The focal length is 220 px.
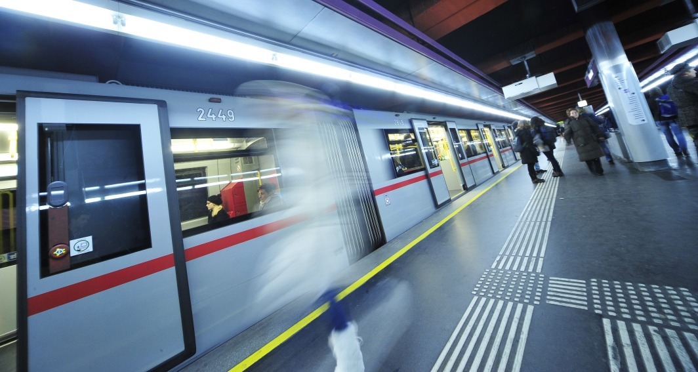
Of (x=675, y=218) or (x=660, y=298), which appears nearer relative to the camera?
(x=660, y=298)

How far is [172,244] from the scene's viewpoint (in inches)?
71.7

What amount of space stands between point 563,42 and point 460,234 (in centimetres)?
613

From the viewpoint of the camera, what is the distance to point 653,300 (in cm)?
137

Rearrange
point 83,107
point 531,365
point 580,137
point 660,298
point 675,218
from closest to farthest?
point 531,365 < point 660,298 < point 83,107 < point 675,218 < point 580,137

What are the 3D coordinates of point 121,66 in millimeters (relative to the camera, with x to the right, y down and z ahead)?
(-2207, -1159, 2139)

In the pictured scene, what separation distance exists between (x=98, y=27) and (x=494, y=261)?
12.5 ft

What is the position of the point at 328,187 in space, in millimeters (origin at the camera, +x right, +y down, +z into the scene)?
(-289, 28, 3082)

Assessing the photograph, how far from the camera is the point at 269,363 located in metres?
1.59

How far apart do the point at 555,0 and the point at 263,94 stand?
5.99 m

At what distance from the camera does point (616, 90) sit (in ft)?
13.9

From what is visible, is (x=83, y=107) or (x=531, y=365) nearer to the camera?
(x=531, y=365)

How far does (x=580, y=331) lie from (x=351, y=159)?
2.91m

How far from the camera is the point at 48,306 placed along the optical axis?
1.38m

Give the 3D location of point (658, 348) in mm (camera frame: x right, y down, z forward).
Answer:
(1557, 815, 1108)

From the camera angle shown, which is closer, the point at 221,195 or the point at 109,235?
the point at 109,235

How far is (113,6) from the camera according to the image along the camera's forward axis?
4.84 ft

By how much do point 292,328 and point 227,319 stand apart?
2.00ft

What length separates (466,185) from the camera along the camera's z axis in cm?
681

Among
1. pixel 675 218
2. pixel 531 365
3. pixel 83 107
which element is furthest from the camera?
pixel 675 218

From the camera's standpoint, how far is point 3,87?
159 cm

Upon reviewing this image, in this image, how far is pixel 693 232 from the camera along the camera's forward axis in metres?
1.88

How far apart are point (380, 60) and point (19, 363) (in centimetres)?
431
